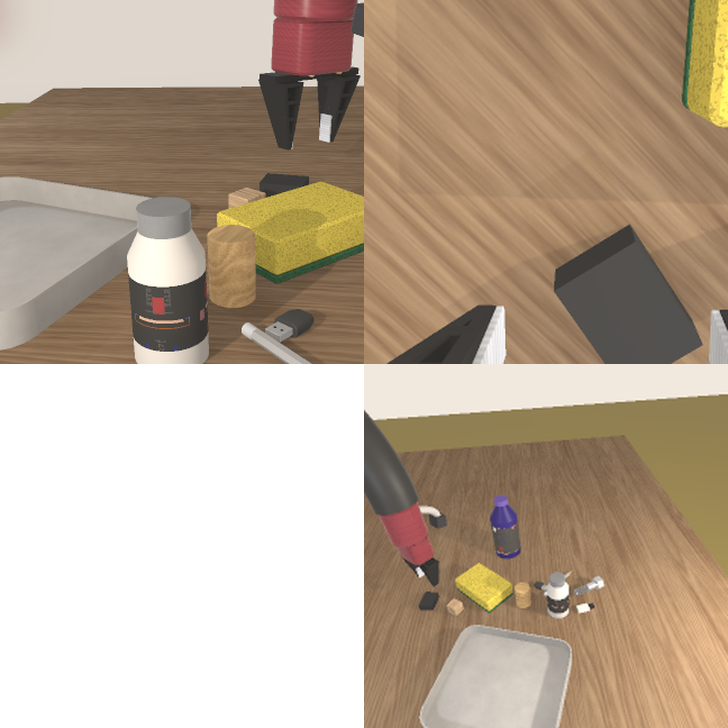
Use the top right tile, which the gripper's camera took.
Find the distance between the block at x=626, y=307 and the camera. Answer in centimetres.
The camera is 14.9cm from the block at x=626, y=307.
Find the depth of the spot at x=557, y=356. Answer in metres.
I'd estimate 0.171m.
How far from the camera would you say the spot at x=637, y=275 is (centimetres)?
About 14.6cm from the camera.
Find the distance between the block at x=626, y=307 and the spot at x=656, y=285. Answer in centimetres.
My estimate is 1.1cm.
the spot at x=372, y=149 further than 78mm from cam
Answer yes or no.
yes
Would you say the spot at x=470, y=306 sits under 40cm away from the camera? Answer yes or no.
yes
